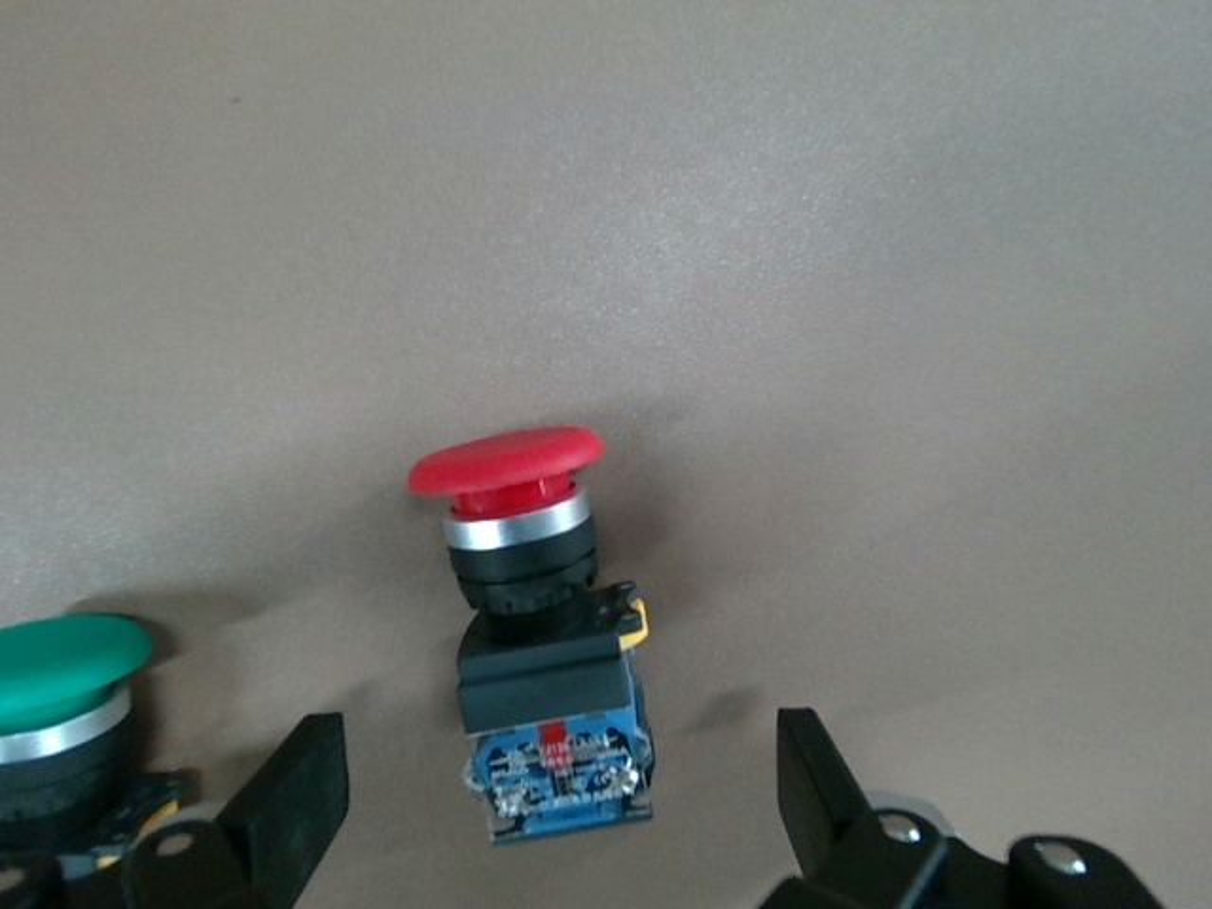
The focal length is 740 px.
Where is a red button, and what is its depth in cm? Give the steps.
Position in the image: (506, 474)
Opposite edges: (415, 493), (601, 456)
Size in pixels = √((601 − 415)² + (493 − 456)²) = 190 px
Real size ≈ 3.9 cm
Depth = focal length × real size / size in pixels = 740 × 3.9 / 190 = 15.2 cm
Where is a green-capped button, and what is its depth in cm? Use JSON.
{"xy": [61, 663], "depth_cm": 14.9}
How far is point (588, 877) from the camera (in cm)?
17.6
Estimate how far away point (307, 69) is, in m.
0.16
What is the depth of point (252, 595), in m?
0.17
